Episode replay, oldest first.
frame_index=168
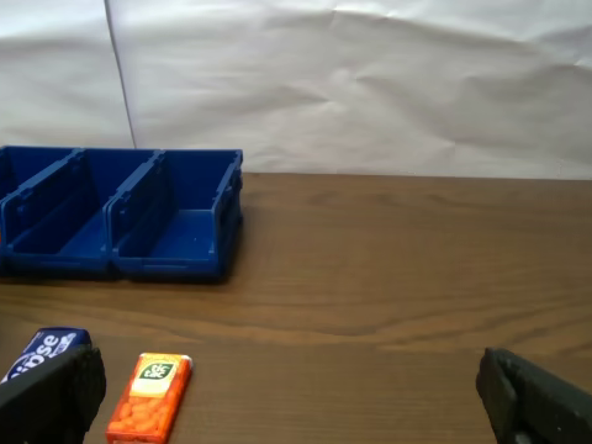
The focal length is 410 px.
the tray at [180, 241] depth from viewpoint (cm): 44.8
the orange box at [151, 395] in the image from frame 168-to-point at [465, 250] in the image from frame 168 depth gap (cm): 17.6
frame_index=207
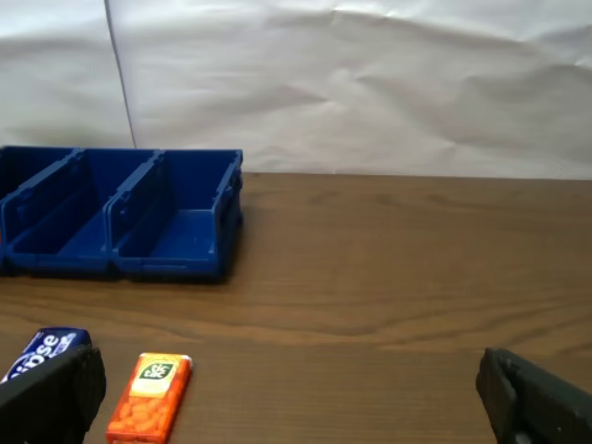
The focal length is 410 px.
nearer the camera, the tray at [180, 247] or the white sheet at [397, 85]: tray
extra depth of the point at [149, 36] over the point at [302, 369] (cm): 23.2
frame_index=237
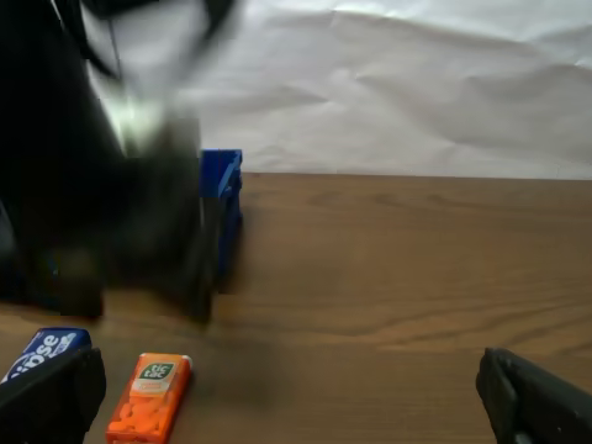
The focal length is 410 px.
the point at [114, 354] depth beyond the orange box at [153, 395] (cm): 5.0
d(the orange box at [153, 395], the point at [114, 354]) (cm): 7.0
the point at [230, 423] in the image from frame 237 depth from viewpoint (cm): 26.2
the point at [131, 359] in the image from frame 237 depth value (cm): 30.8
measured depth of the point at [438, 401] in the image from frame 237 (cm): 27.6
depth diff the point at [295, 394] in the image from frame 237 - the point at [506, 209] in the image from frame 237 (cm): -23.9
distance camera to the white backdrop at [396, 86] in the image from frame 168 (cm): 54.6
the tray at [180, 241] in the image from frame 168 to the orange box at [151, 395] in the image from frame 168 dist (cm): 21.0
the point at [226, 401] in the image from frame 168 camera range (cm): 27.7
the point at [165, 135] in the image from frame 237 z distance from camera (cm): 17.3
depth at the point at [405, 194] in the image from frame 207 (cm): 55.9
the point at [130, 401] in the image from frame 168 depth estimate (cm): 25.8
